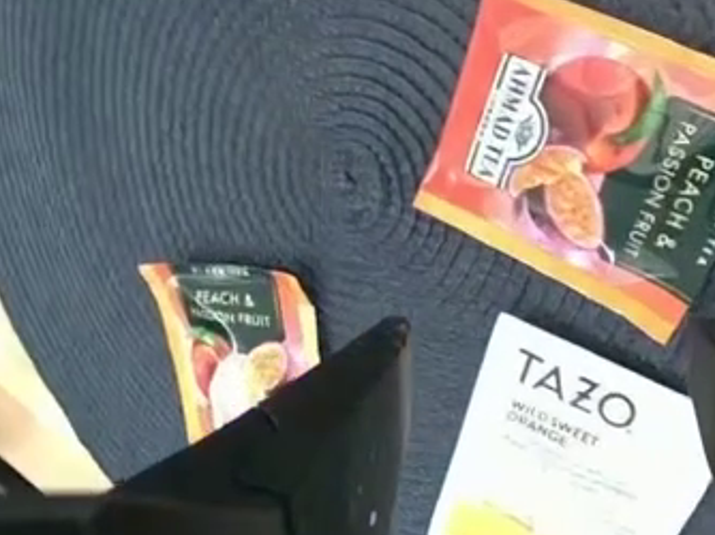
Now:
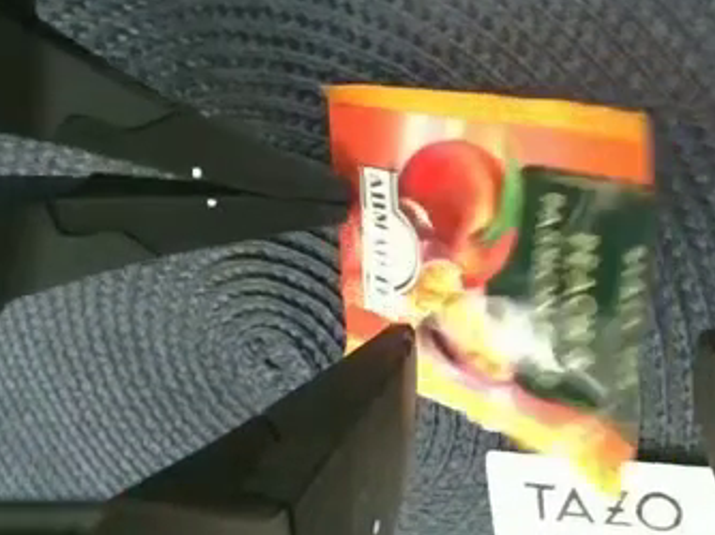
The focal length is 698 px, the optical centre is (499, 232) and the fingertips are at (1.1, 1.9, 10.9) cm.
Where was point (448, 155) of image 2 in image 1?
[605, 70]
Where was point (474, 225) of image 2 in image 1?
[611, 128]
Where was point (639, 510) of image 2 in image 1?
[601, 403]
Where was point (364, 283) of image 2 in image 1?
[472, 148]
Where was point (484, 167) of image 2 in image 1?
[636, 88]
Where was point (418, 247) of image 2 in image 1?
[546, 132]
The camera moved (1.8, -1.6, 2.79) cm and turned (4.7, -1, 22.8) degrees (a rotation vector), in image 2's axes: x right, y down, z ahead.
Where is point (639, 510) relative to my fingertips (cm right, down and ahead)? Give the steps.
Same point in image 1: (601, 403)
Lens distortion: small
With the camera's turn undone = (601, 403) rotated by (-4.7, 1, -22.8) degrees = (687, 407)
Shift in y = 407 - 510 = -103 px
Pixels from centre = 407 - 232 = 175 px
Depth = (focal length * move down - pixels from centre * move ahead) / shift = (698 * (-1.6) - 175 * 2.79) / (-103) = (-1116.8 - 488.25) / (-103) = -1605.05 / (-103) = 15.6 cm
Right of the camera = (x - centre x) * depth / focal length = (639 - 499) * 15.6 / 698 = 3.1 cm
Down from the camera = (y - centre y) * depth / focal length = (510 - 232) * 15.6 / 698 = 6.2 cm
Offset = (right, down, depth) - fingertips = (3.1, 6.2, 15.6) - (1.1, 1.9, 10.9) = (2.0, 4.3, 4.7) cm
Would the fingertips close on that exact spot? no
